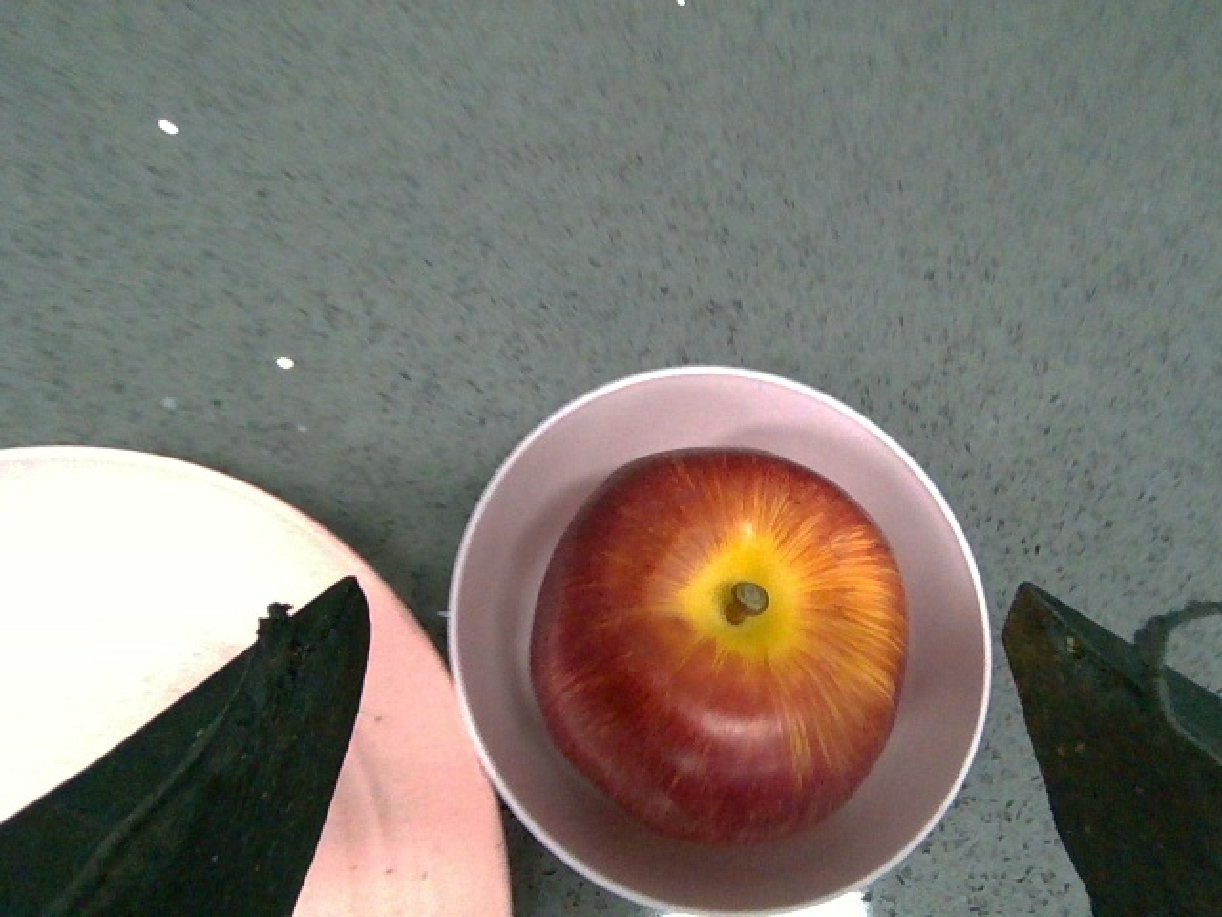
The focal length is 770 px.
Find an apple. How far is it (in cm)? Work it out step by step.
Location: (718, 635)
Edges: (680, 836), (757, 451)
Apparent size = sqrt((757 - 680)**2 + (836 - 451)**2) = 393 px
Physical size ~ 7.4 cm
Depth = focal length * physical size / apparent size = 770 * 7.4 / 393 = 14.5 cm
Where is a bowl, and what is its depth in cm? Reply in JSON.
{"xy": [694, 405], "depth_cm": 19.2}
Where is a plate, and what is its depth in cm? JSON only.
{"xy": [146, 564], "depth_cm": 19.6}
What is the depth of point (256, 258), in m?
0.246
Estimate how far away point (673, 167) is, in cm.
27.7
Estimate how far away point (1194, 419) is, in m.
0.253
